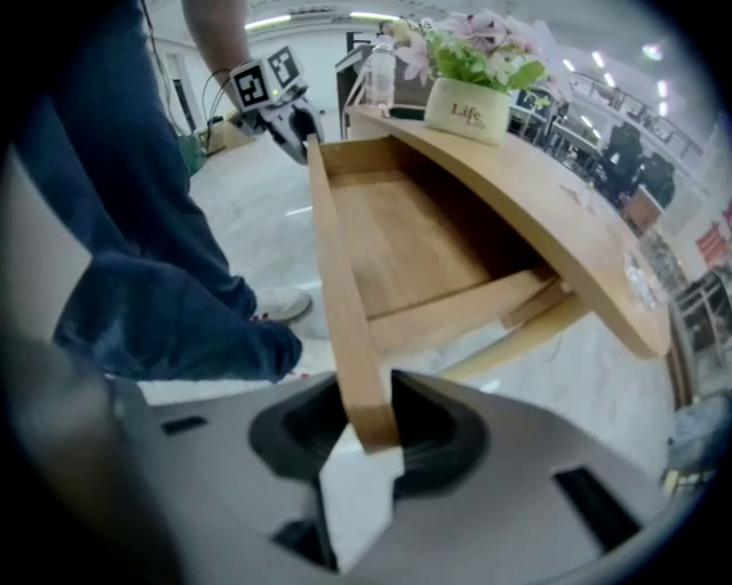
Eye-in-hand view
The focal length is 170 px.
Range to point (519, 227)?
9.3 cm

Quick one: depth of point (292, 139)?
21.8 cm

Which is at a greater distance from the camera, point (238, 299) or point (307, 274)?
point (307, 274)

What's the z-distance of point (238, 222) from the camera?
83.9 cm

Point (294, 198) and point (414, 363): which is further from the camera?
point (294, 198)

